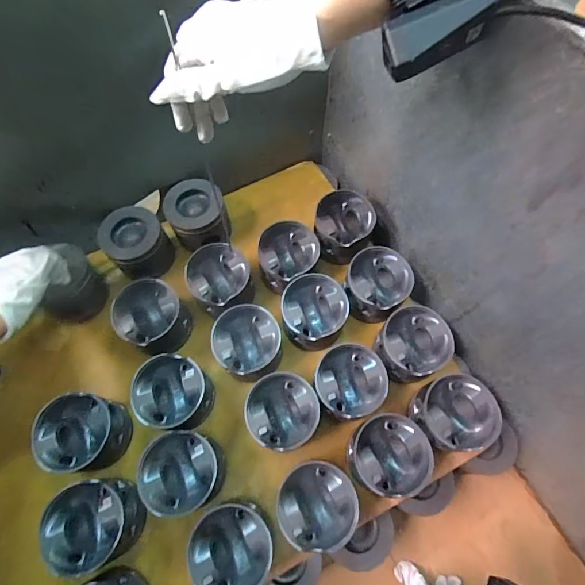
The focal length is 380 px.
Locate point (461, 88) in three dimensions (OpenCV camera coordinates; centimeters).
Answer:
(15.9, -19.2, 35.6)

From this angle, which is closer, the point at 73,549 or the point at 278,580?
the point at 73,549

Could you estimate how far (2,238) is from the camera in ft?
1.72

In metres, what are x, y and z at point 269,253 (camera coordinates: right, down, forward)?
(-0.032, -0.056, 0.536)

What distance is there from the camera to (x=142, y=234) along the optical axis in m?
0.56

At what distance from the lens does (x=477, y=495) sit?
0.57 meters

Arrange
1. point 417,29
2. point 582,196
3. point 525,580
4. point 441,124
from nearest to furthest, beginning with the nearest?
point 417,29, point 582,196, point 441,124, point 525,580

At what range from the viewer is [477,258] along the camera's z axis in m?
0.44

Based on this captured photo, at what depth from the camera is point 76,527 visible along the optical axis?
43.3 cm

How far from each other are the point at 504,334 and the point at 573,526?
300 millimetres

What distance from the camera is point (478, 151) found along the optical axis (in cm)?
37.3

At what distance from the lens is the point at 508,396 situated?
504 millimetres

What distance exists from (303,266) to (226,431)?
0.26m

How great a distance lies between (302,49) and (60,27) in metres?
0.29

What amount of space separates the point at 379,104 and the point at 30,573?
0.73 meters

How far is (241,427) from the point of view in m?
0.52

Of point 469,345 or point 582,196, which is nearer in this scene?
point 582,196

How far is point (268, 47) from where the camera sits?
0.908 ft

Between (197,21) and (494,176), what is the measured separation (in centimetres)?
29.4

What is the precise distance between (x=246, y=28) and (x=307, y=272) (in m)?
0.30

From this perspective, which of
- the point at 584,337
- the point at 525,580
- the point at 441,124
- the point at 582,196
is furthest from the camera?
the point at 525,580

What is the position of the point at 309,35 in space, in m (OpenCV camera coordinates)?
(0.012, -0.177, 0.262)

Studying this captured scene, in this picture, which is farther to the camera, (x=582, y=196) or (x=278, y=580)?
(x=278, y=580)
